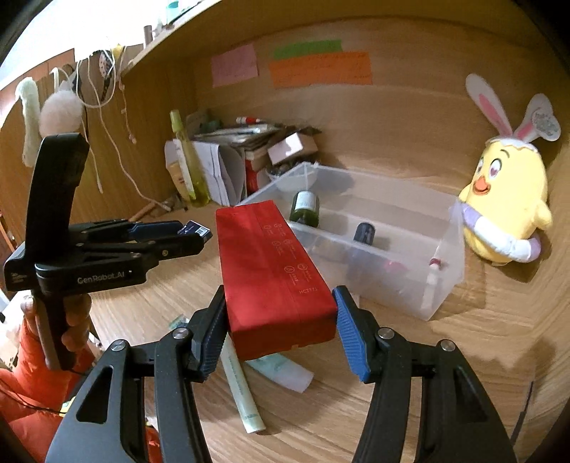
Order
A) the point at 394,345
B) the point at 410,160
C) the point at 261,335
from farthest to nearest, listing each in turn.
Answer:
the point at 410,160
the point at 261,335
the point at 394,345

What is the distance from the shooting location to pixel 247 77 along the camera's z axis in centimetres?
39.9

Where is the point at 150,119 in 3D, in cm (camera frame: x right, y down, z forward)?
(-32.1, -28.9, 41.7)

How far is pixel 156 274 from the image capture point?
0.304 metres

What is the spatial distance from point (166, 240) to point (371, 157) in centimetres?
37.4

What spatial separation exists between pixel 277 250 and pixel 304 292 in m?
0.038

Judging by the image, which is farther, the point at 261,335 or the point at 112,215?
the point at 112,215

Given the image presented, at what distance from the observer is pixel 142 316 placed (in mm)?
239

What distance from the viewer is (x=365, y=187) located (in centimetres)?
31.1

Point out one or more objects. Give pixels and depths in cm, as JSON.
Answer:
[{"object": "red box", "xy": [274, 271], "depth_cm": 12.5}]

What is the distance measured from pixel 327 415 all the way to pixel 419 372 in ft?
0.403

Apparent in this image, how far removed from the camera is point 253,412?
5.26 inches

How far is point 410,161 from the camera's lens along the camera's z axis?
33.3 centimetres

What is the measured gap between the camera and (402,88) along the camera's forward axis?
0.263 metres

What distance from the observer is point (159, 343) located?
67 mm

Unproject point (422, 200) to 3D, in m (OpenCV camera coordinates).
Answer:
(0.201, -0.051, 0.262)

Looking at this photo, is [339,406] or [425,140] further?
[425,140]

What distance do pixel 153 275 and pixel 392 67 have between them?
517mm
